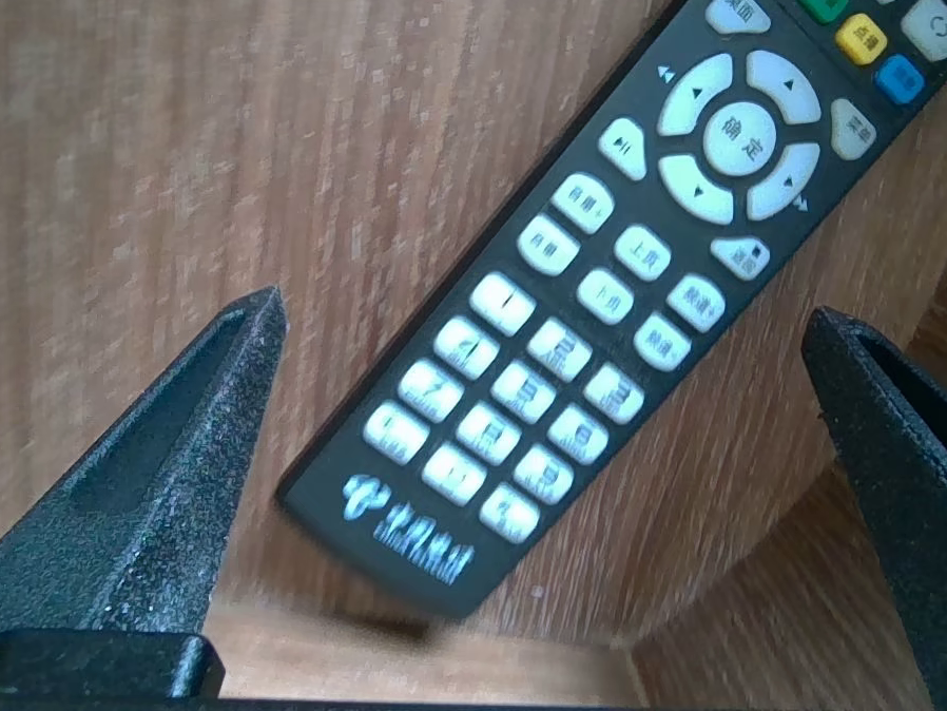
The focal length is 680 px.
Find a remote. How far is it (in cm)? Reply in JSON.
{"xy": [803, 47], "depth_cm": 12.4}
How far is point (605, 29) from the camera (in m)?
0.129
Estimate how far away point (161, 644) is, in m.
0.061
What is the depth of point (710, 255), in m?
0.134
